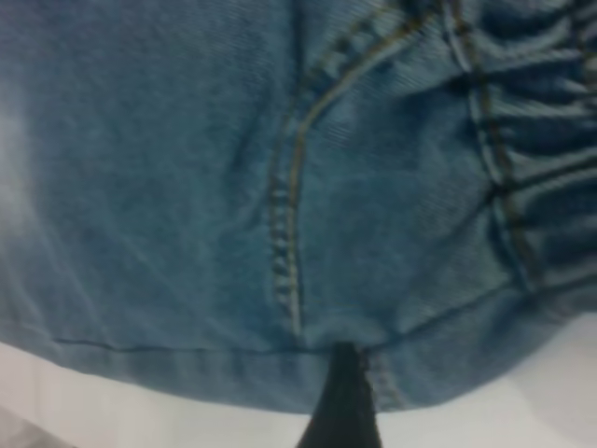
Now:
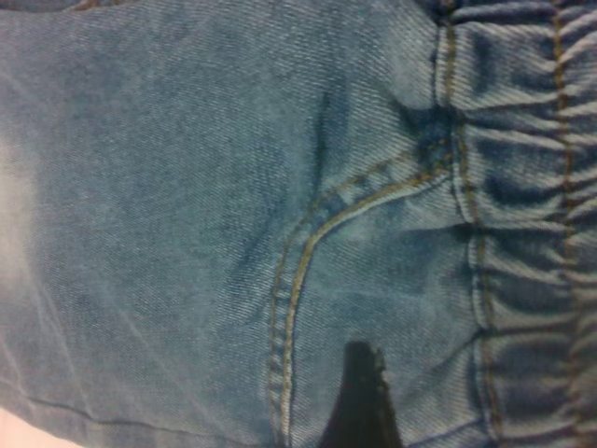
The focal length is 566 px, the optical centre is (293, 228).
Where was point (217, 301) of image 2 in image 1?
[215, 210]
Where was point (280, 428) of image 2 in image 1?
[291, 331]
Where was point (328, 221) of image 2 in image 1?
[316, 103]
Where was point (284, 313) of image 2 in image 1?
[283, 212]
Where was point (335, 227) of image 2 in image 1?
[324, 109]
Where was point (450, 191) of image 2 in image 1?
[442, 37]
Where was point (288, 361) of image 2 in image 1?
[293, 262]
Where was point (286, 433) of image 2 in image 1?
[299, 334]
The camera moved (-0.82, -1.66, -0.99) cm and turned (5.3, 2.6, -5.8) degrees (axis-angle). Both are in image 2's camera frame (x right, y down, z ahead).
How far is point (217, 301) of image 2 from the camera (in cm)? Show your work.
Same point in image 1: (215, 210)
Lens distortion: small
Without the rotation = (215, 210) rotated by (-5.3, -2.6, 5.8) degrees = (188, 253)
Disparity in y = 253 − 301 = -48 px
Pixels from centre = 253 − 228 = 25 px
Depth = (focal length × move down − pixels from centre × move ahead) / disparity = (566 × (-1.66) − 25 × (-0.99)) / (-48) = (-939.56 − (-24.75)) / (-48) = -914.81 / (-48) = 19.1 cm
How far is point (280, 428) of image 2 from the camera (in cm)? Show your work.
Same point in image 1: (291, 331)
Lens distortion: small
Without the rotation = (291, 331) rotated by (-5.3, -2.6, 5.8) degrees = (252, 384)
Disparity in y = 384 − 428 = -44 px
Pixels from centre = 384 − 228 = 156 px
Depth = (focal length × move down − pixels from centre × move ahead) / disparity = (566 × (-1.66) − 156 × (-0.99)) / (-44) = (-939.56 − (-154.44)) / (-44) = -785.12 / (-44) = 17.8 cm
